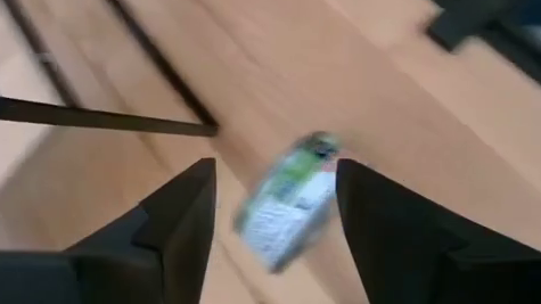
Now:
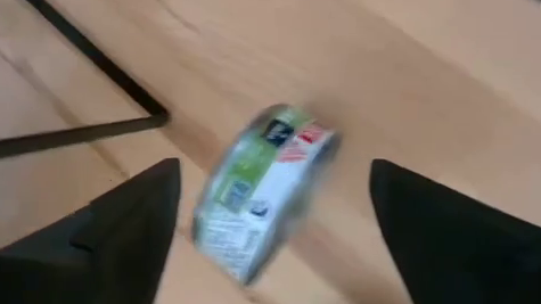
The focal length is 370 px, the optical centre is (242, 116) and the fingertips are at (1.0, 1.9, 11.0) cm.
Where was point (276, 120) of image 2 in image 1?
[321, 141]
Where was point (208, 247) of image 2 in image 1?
[251, 233]
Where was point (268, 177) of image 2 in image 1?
[312, 180]
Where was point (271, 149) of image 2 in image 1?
[317, 161]
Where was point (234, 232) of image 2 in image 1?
[278, 219]
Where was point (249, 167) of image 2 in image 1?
[297, 173]
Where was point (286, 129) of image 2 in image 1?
[331, 148]
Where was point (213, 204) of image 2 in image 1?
[266, 195]
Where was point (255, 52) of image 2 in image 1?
[302, 89]
